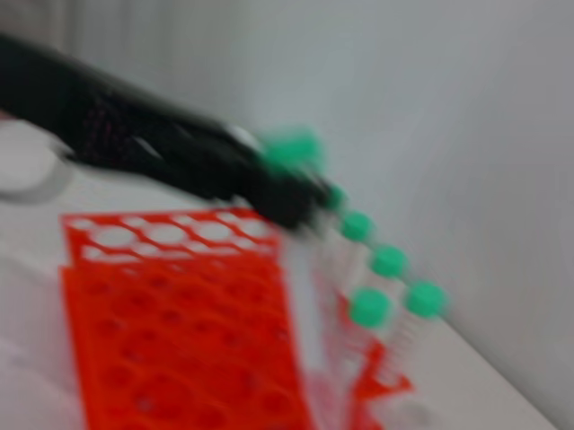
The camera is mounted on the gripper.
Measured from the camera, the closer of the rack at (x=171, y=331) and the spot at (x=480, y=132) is the rack at (x=171, y=331).
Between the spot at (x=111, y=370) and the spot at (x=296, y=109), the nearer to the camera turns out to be the spot at (x=111, y=370).
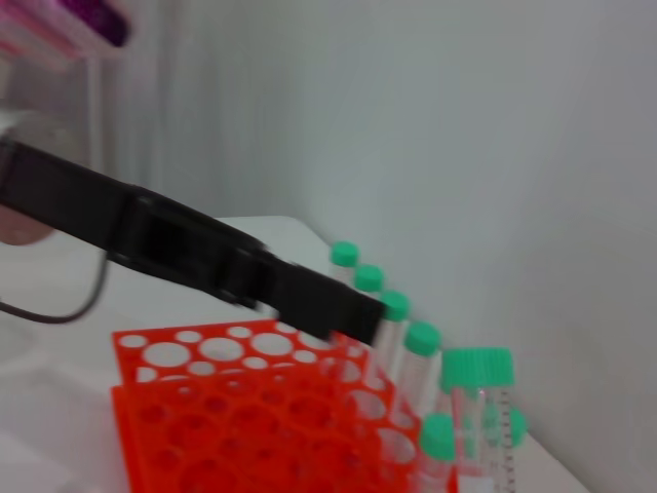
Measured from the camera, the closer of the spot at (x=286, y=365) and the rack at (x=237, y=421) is the rack at (x=237, y=421).
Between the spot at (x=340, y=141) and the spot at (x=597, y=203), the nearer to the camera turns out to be the spot at (x=597, y=203).
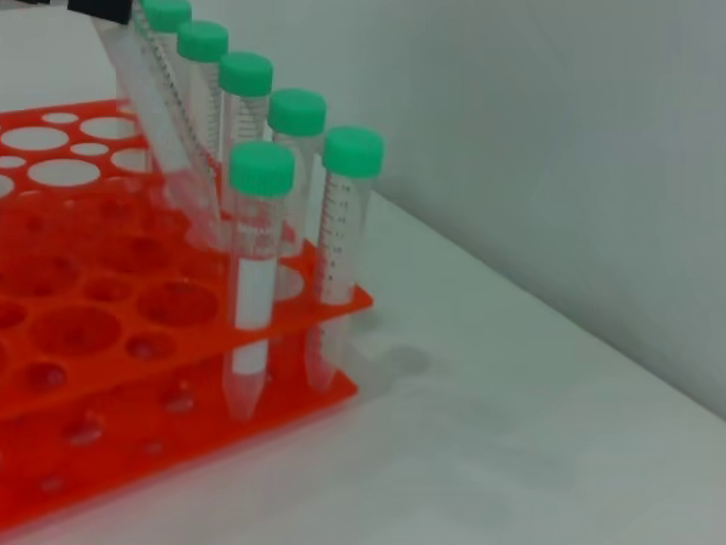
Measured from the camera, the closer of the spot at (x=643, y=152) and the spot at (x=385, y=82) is the spot at (x=643, y=152).
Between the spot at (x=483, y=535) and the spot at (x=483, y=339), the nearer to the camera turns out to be the spot at (x=483, y=535).
